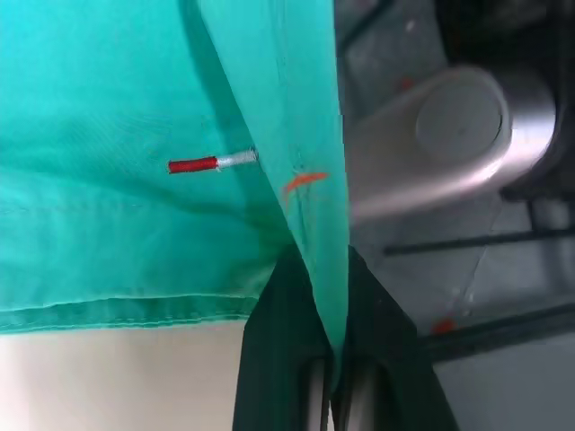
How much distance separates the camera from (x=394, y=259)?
854 mm

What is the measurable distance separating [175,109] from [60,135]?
3.6 cm

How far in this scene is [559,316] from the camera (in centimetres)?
78.5

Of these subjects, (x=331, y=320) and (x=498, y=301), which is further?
(x=498, y=301)

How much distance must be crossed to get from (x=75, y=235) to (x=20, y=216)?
0.063ft

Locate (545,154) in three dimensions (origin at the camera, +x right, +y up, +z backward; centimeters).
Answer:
(18.7, 4.5, -25.5)

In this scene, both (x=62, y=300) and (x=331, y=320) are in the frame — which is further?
(x=62, y=300)

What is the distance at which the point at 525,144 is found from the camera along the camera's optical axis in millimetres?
244

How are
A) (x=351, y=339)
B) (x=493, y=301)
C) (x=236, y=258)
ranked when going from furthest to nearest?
(x=493, y=301), (x=236, y=258), (x=351, y=339)

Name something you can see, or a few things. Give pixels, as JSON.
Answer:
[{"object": "short red-and-white thread", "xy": [211, 163]}]

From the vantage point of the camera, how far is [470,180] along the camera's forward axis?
25.6 centimetres

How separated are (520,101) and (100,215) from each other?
263mm

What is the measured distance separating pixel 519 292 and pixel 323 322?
3.281ft

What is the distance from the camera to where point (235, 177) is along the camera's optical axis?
0.333 feet

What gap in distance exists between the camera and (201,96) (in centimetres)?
10.6

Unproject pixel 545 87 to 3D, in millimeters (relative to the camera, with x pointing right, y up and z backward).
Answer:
(185, 93, -252)

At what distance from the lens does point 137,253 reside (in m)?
0.10

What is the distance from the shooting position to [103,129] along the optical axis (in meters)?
0.10
